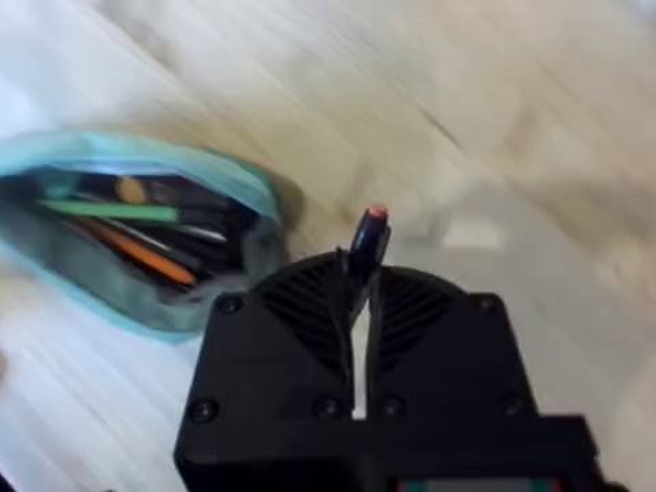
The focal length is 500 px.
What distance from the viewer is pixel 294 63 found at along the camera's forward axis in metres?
0.34

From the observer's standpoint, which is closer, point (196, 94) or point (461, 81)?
point (461, 81)

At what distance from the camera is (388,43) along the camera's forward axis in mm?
324

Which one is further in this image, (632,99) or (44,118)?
(44,118)

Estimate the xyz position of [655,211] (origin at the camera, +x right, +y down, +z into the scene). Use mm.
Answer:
(199, -21, 293)

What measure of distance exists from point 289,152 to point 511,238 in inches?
6.35

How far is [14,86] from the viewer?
1.322 ft

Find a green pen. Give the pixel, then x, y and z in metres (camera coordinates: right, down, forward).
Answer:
(111, 212), at (-0.149, -0.023, 0.354)

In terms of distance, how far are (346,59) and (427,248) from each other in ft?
0.45

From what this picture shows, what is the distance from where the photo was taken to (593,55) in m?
0.29

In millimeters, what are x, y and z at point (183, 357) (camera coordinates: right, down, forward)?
(-109, 84, 386)

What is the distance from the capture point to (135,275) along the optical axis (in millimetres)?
342

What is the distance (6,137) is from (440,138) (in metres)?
0.34

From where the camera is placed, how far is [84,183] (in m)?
0.36

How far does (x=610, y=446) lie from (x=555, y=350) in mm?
69

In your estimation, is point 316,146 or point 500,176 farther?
point 316,146

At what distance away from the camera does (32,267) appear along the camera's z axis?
0.32m

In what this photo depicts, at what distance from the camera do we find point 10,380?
1.416ft
